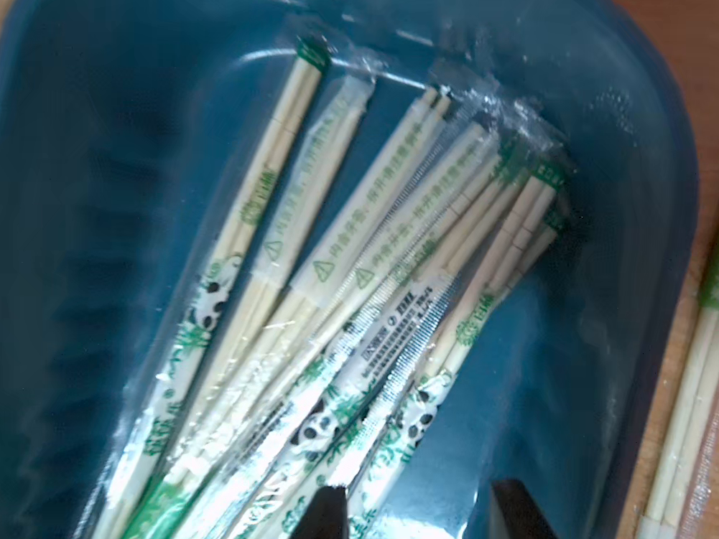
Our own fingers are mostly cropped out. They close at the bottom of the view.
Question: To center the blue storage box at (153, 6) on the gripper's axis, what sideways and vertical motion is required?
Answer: Left by 8.4 cm; up by 8.0 cm.

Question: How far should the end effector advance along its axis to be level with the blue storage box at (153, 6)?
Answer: 10.0 cm.

